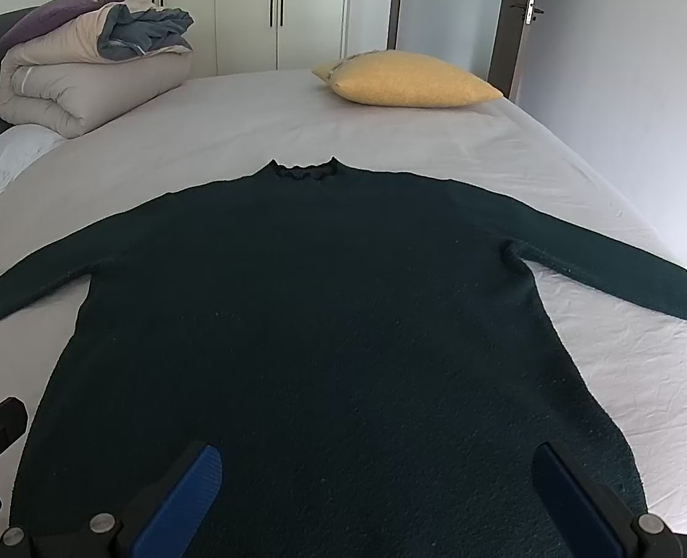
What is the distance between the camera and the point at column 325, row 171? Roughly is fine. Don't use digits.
fifty-one centimetres

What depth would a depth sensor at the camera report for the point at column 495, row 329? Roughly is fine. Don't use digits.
twenty-nine centimetres

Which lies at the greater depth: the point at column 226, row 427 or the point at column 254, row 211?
the point at column 254, row 211

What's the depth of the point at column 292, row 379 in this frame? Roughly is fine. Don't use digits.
twenty-six centimetres

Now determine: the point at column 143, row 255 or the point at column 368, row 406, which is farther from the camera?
the point at column 143, row 255

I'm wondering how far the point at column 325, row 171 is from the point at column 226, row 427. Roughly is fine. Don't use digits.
thirty-eight centimetres

